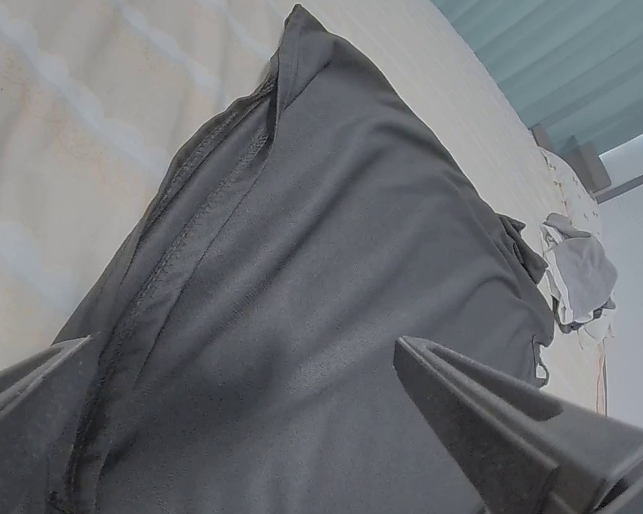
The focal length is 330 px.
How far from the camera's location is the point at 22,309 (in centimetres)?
9.5

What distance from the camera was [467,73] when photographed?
0.810m

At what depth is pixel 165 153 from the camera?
15.3 cm

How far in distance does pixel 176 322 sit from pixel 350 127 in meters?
0.207

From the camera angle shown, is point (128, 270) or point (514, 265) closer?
point (128, 270)

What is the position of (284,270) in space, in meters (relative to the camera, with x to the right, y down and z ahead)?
(-0.020, 0.008, 0.183)

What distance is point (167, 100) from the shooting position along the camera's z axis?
0.524 feet

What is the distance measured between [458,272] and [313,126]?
0.698 ft

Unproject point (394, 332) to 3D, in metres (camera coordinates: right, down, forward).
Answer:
(0.052, 0.054, 0.240)

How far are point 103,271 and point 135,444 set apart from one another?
7.5 cm

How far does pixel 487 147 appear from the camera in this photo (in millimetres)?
621

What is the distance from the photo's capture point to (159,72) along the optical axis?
15.9 centimetres

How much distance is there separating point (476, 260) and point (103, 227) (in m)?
0.376

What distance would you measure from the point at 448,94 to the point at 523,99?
4.505ft

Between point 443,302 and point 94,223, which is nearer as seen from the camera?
point 94,223

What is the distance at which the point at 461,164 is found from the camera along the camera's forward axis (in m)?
0.459

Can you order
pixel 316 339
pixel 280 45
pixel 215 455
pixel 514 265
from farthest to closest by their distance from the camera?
pixel 514 265 > pixel 280 45 > pixel 316 339 > pixel 215 455

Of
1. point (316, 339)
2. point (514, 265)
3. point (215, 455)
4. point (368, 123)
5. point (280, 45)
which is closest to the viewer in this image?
point (215, 455)

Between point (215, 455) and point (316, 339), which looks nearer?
point (215, 455)

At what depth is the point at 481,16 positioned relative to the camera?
1224 mm

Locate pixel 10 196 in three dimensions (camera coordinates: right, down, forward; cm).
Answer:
(-12.8, -2.0, 9.6)

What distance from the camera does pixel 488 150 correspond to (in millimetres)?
622

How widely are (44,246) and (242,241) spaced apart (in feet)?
0.314
